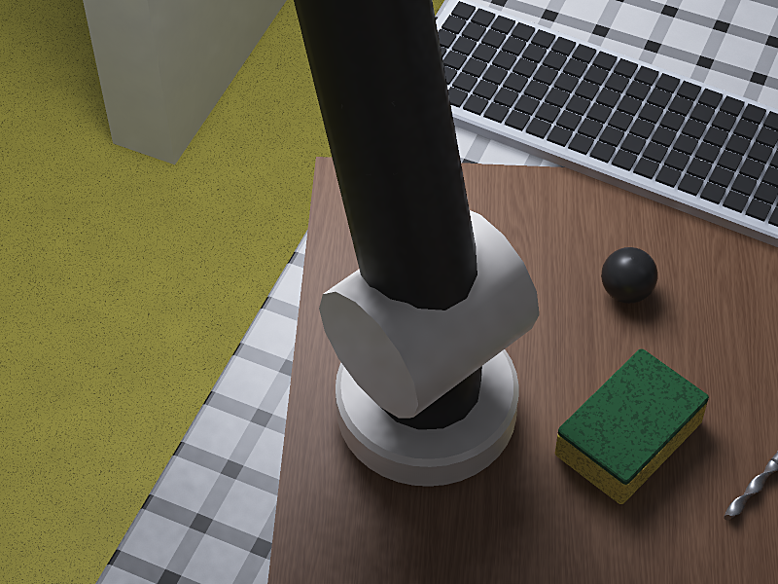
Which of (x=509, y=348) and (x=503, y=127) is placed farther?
(x=503, y=127)

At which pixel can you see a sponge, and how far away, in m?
[630, 425], 1.161 m

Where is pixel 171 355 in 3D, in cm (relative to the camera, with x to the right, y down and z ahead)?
(-29.8, 8.7, 225.7)

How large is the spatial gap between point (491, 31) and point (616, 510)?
462mm

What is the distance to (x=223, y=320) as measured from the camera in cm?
229.1

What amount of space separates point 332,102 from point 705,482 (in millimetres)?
416

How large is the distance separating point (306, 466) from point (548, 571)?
0.188 metres

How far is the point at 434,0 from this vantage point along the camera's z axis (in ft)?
8.737

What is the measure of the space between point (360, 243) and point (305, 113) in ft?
4.939

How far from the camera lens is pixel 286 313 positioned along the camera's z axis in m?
1.263

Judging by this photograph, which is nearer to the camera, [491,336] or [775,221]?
[491,336]

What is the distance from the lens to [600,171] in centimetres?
132.9

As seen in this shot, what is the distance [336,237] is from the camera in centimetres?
130.5

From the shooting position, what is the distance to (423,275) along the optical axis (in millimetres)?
1037

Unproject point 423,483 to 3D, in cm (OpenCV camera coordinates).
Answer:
(2.4, 13.5, 116.5)

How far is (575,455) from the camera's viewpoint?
116.3 cm

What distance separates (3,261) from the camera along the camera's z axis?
7.724 feet

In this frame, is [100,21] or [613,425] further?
[100,21]
